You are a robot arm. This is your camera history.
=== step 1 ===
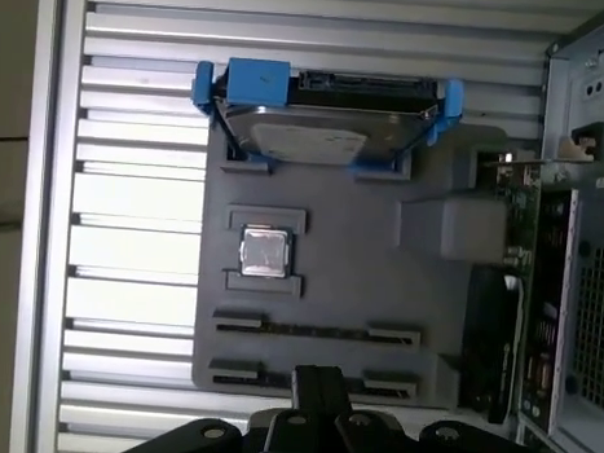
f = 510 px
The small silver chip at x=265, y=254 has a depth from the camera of 14.1 inches.
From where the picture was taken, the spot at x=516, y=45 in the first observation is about 14.9 inches away.
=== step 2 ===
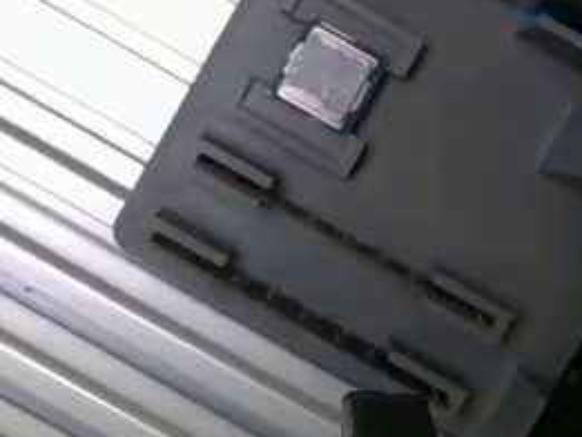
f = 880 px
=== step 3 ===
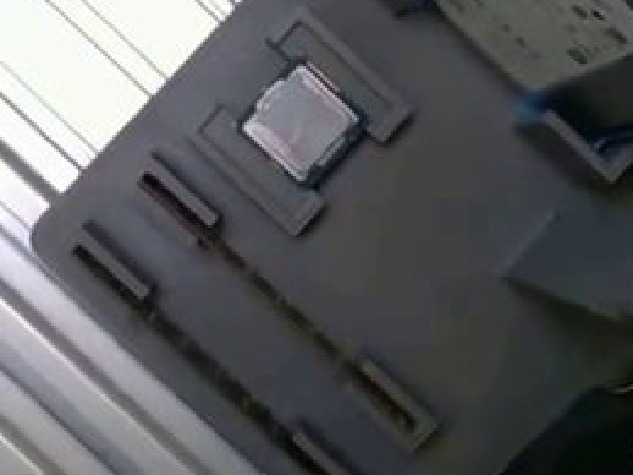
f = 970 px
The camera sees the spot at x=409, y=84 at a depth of 14.5 inches.
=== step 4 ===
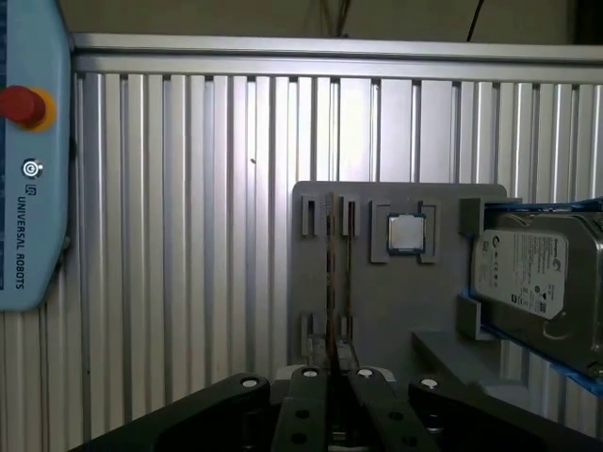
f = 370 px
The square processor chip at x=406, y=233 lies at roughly 13.4 inches from the camera.
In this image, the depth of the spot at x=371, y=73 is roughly 13.8 inches.
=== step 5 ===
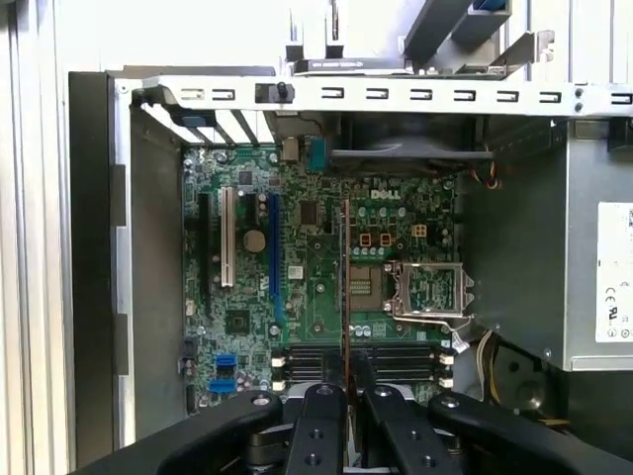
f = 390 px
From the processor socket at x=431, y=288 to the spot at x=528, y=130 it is 6.4 inches.
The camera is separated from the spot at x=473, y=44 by 14.1 inches.
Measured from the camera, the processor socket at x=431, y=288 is 14.1 inches away.
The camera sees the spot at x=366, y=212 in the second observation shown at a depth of 14.5 inches.
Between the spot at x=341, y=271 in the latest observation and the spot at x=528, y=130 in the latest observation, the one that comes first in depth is the spot at x=528, y=130 in the latest observation.
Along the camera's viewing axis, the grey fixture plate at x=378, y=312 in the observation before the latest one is 14.0 inches out.
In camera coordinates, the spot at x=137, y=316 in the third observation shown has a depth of 14.3 inches.
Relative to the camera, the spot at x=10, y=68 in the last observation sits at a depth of 13.8 inches.
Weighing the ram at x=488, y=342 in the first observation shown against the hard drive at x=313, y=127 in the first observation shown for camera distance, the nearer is the hard drive.
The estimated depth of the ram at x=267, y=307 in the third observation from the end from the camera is 14.5 inches.
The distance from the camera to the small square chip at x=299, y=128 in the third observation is 13.9 inches.
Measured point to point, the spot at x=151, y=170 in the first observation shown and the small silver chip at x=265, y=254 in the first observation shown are 4.2 inches apart.
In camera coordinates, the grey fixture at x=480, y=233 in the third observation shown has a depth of 14.7 inches.
